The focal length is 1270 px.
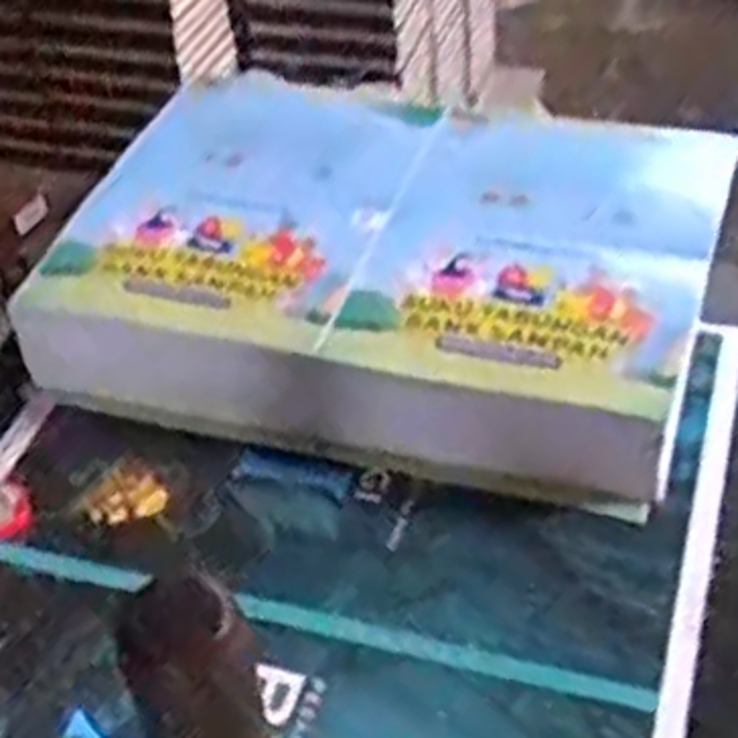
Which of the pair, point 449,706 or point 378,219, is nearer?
point 449,706

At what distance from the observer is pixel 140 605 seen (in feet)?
1.741

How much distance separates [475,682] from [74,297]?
0.256 meters

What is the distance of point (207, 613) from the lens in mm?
524

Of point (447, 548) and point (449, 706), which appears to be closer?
point (449, 706)

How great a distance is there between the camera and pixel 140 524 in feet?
1.837

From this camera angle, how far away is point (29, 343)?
1.998ft

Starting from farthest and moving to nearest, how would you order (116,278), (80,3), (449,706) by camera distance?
(80,3)
(116,278)
(449,706)

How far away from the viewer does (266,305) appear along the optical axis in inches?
23.27

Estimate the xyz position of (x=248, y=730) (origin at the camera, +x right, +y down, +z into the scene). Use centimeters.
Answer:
(-4.6, 13.8, 48.0)

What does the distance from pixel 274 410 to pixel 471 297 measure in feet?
0.344

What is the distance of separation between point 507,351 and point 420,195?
126mm

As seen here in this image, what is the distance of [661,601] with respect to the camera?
51.3 centimetres

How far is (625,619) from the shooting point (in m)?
0.511

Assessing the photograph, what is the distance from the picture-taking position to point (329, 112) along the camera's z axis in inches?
27.93

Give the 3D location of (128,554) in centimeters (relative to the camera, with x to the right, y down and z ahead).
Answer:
(-10.5, 8.1, 54.9)

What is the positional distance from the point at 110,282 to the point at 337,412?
0.125m

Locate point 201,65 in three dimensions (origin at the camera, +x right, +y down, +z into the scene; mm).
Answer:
(-219, -395, 1676)

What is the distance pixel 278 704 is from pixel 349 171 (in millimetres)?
294

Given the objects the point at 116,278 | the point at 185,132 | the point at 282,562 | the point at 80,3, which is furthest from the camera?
the point at 80,3

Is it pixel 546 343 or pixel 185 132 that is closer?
pixel 546 343

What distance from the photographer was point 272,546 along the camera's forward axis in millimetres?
552

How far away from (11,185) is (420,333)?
1.441 meters
